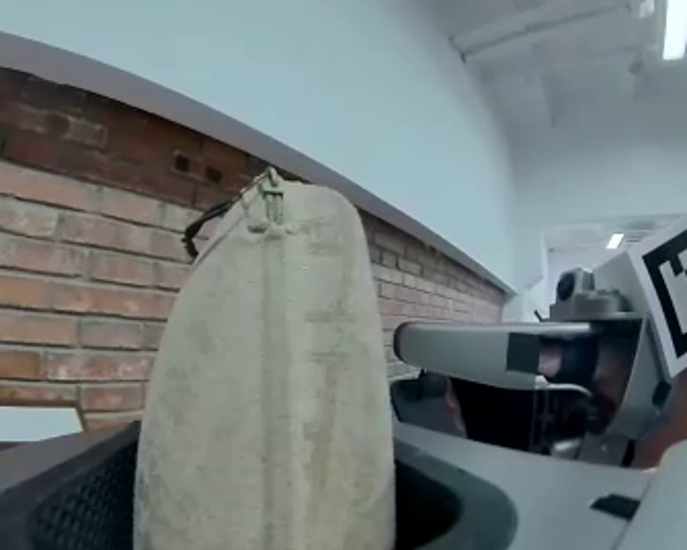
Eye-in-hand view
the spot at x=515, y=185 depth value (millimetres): 2946
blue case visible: No
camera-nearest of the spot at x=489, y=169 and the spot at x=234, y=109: spot at x=234, y=109
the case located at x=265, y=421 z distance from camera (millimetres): 71
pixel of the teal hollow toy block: Not in frame
